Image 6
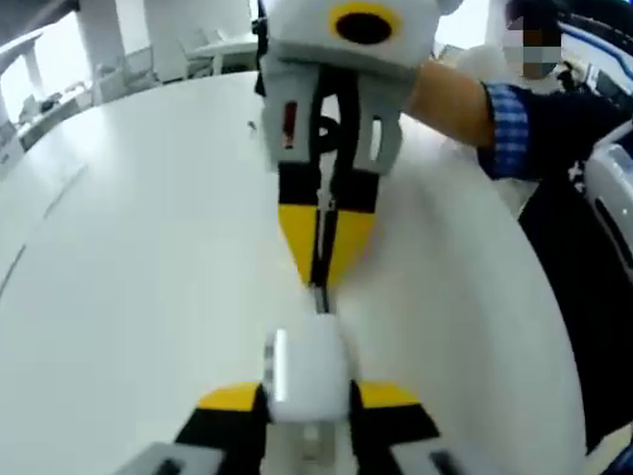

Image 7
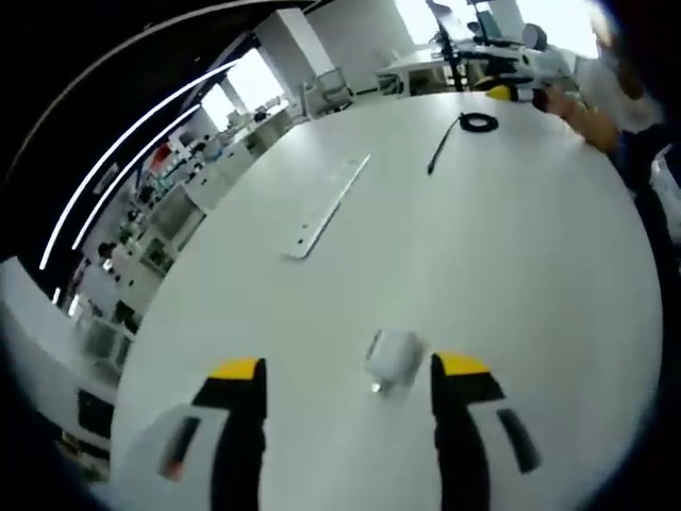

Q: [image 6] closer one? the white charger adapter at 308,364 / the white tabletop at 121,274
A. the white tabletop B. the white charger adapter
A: B. the white charger adapter
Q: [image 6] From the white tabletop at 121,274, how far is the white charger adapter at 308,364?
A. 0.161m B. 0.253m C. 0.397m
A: A. 0.161m
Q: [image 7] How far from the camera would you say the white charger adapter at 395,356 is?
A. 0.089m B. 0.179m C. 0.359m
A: B. 0.179m
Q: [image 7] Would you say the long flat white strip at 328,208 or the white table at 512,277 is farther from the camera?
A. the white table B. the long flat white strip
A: B. the long flat white strip
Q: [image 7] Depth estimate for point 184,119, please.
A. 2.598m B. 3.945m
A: B. 3.945m
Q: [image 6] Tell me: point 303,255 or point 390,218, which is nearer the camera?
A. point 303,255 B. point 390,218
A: A. point 303,255
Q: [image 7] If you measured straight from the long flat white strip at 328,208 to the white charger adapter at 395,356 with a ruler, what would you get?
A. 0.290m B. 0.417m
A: A. 0.290m
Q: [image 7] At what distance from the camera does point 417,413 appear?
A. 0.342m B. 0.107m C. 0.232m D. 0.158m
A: D. 0.158m
